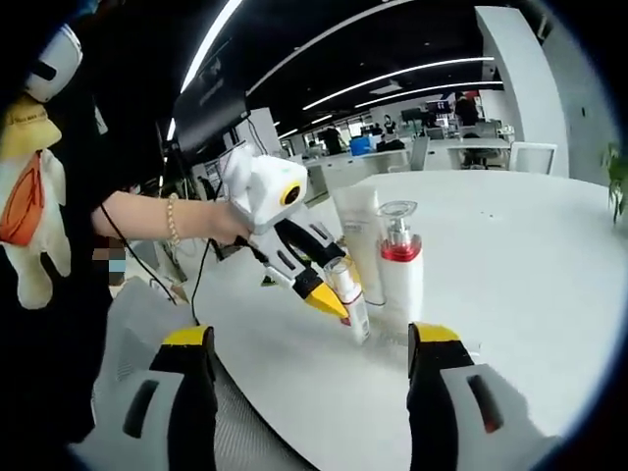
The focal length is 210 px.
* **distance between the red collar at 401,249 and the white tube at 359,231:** 5.7 centimeters
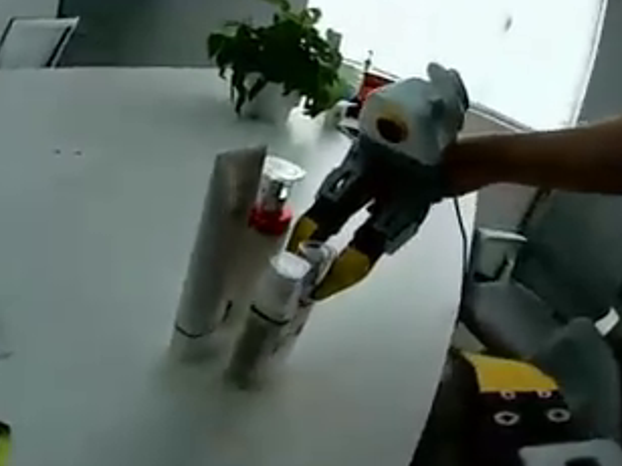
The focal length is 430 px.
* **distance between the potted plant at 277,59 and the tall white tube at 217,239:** 81.7 centimeters
